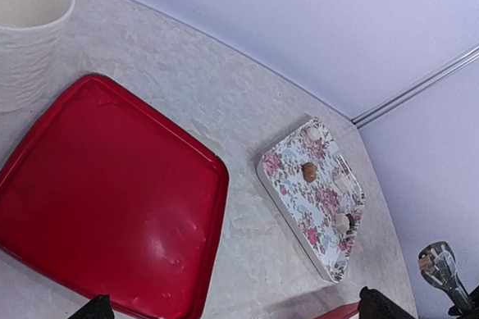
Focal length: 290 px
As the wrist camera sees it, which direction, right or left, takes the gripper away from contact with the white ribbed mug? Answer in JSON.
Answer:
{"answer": "right"}
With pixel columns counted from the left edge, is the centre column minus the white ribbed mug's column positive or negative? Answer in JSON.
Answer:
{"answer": "positive"}
